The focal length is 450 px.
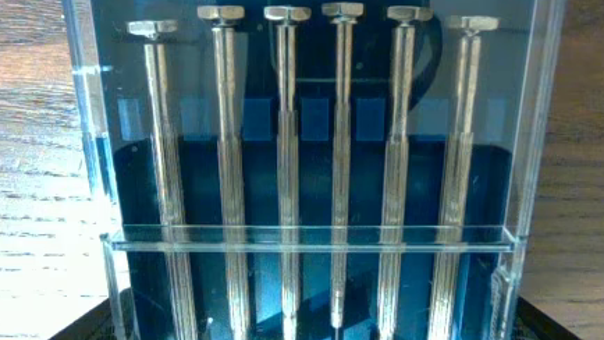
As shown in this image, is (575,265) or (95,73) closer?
(95,73)

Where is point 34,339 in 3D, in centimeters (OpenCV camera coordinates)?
(-6.0, 3.8, 10.3)

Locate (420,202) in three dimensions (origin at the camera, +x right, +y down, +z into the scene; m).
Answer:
(0.019, 0.005, 0.072)

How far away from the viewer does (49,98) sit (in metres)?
0.084

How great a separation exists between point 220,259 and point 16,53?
53mm

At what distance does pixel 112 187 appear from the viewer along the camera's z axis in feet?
0.234

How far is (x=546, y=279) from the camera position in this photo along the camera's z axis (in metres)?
0.095

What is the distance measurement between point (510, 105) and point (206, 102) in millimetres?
46

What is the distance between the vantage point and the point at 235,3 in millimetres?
64

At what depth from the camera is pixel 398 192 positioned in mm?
71

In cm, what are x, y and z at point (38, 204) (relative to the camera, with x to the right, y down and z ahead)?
(-5.3, 0.7, 9.2)

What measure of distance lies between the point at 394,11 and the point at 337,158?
0.023 meters

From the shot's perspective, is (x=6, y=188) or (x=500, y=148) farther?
(x=6, y=188)

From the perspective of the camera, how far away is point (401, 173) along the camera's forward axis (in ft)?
0.231

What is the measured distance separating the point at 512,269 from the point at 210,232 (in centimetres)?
4.9

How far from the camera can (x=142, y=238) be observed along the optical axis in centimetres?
7.3

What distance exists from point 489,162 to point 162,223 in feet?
0.173

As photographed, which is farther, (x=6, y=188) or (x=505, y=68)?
(x=6, y=188)

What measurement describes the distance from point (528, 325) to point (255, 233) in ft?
0.161

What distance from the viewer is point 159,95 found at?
0.068 m

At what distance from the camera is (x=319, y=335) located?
79 mm
